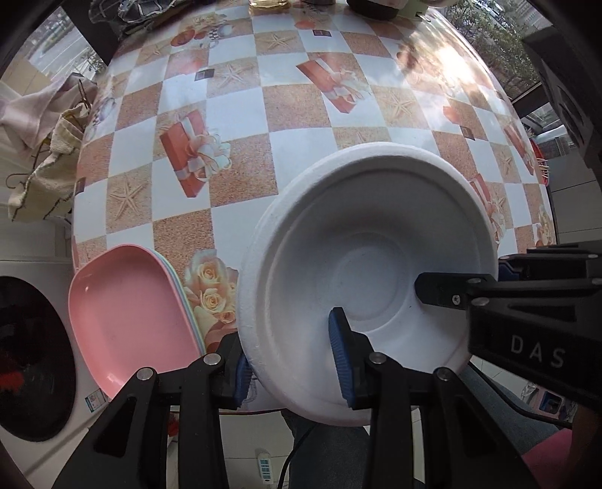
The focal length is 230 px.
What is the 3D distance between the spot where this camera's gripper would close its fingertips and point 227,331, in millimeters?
89

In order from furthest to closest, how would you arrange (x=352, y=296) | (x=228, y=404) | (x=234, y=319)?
(x=234, y=319)
(x=352, y=296)
(x=228, y=404)

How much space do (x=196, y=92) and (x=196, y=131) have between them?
0.06 metres

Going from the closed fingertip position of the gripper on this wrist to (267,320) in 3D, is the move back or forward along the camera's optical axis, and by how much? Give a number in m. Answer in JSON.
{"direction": "back", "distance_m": 0.043}

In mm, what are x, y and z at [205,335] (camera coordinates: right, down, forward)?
(-81, 71, 187)

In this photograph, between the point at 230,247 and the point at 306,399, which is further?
the point at 230,247

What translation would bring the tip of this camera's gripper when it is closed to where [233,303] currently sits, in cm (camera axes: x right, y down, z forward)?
(-5.3, 0.6, 5.9)

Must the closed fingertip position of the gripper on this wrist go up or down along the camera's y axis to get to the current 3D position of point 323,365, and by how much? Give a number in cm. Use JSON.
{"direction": "down", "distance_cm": 2.2}

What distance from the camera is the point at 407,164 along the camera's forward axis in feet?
0.28

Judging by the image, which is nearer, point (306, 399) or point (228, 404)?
point (228, 404)

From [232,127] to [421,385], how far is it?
0.24 metres

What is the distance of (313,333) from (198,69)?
0.31 metres

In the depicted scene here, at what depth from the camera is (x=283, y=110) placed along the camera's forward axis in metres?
0.20

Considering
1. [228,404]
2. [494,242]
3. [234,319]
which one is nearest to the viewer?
[228,404]

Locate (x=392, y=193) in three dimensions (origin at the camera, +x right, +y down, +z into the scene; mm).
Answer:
(46, -30, 102)

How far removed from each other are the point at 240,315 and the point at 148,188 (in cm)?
18.9

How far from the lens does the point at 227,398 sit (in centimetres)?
6.4

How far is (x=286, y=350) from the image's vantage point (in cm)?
9.9

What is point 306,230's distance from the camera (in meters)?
0.10

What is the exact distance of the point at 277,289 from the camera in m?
0.10

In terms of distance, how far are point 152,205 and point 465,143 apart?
0.37m

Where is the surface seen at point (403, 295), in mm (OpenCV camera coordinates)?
(66, 25, 132)

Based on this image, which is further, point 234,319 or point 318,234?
point 234,319

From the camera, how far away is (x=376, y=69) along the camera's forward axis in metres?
0.21

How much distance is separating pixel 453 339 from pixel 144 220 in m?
0.27

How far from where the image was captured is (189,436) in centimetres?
4.2

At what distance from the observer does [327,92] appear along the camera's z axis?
205 millimetres
